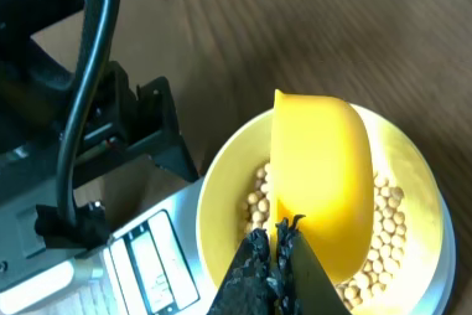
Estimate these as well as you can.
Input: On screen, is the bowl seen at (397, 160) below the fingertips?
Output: no
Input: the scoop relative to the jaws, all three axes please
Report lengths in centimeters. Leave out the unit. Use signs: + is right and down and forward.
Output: (1.7, -1.2, 2.4)
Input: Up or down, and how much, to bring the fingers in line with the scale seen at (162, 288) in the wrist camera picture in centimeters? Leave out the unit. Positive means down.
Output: 14.1
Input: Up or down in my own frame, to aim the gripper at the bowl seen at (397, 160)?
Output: down
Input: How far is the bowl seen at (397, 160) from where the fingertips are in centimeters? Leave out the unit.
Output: 12.6
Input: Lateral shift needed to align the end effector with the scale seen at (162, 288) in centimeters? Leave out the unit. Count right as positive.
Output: -6.6
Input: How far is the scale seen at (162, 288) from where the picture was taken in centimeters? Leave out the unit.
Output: 26.8
